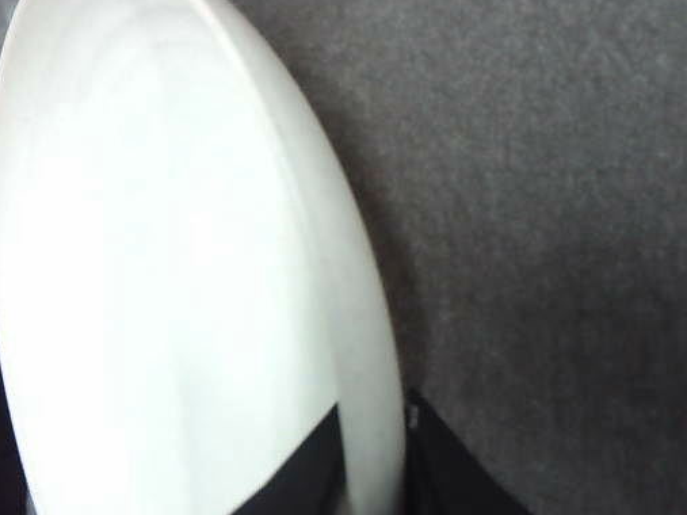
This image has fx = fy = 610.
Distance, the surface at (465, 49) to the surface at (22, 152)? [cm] about 15.9 cm
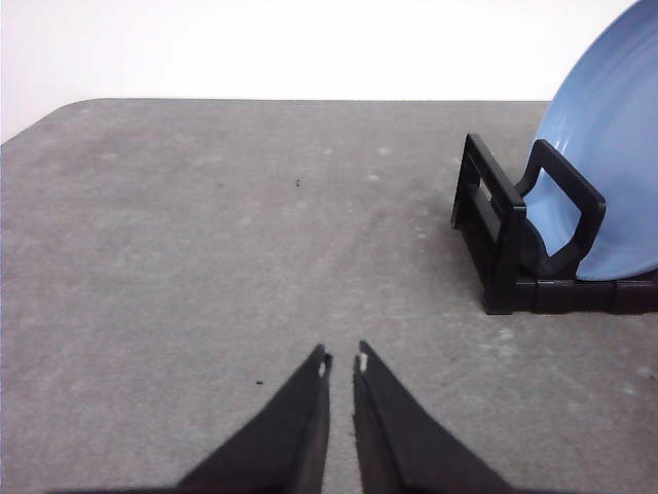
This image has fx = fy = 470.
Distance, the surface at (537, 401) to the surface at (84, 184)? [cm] about 43.9 cm
